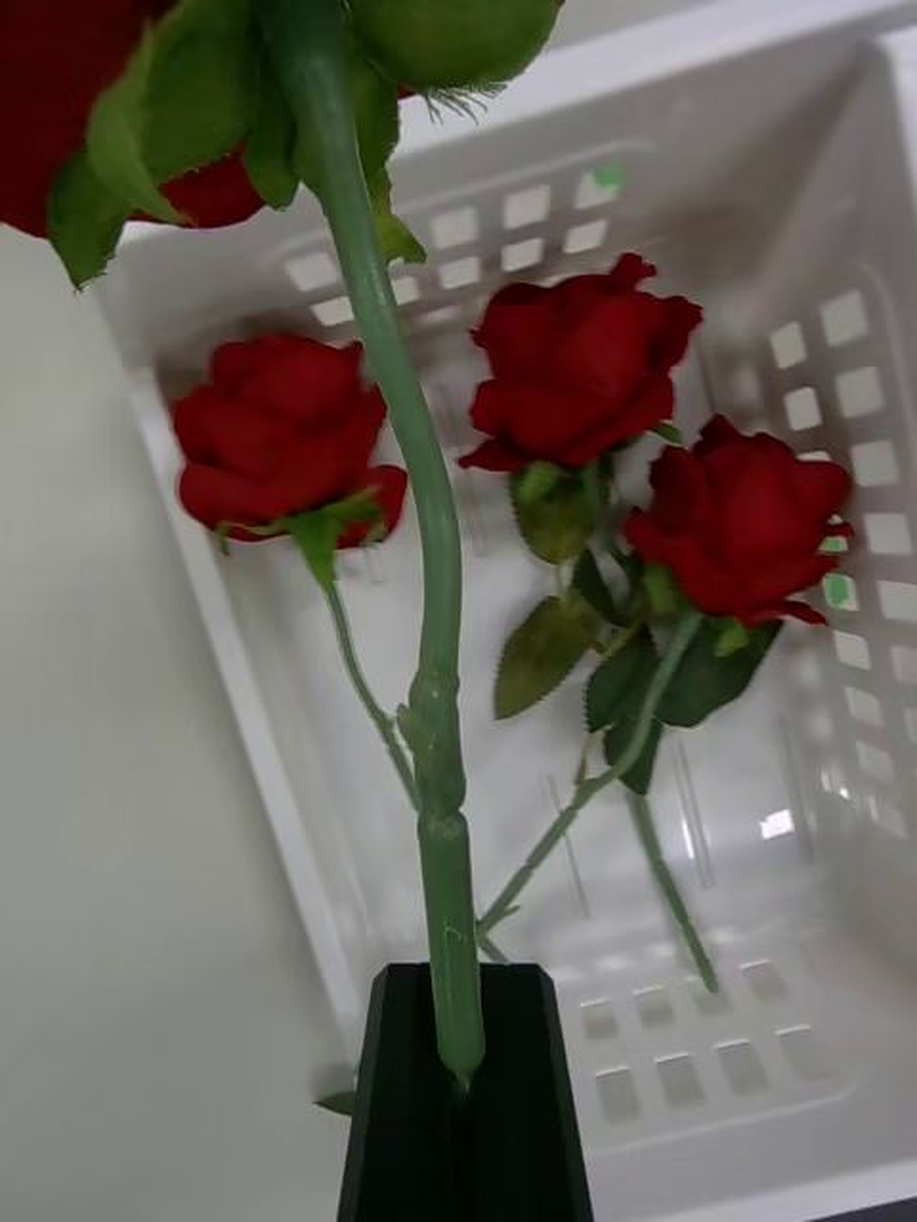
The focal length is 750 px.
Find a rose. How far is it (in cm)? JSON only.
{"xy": [266, 430], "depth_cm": 25.3}
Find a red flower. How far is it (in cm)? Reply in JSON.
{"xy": [736, 524], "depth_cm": 24.6}
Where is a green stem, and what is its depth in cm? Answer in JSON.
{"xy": [686, 631], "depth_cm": 28.0}
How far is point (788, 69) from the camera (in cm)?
20.4
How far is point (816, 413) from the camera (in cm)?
28.2
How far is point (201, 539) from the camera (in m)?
0.297
